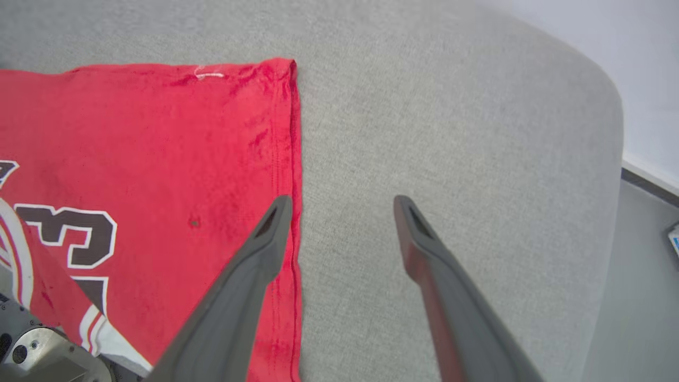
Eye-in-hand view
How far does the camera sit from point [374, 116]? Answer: Around 9.7 in
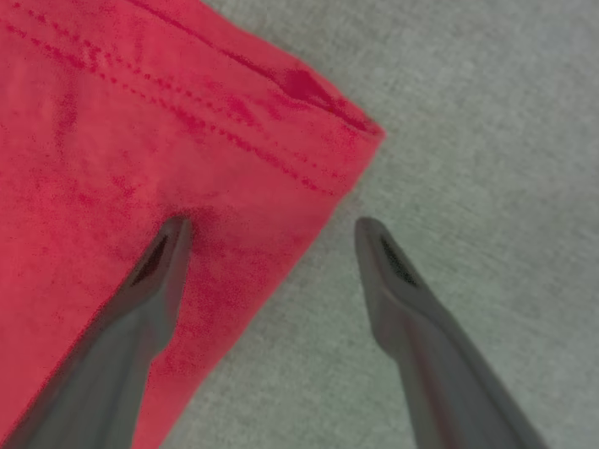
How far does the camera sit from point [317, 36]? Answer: Around 3.9 in
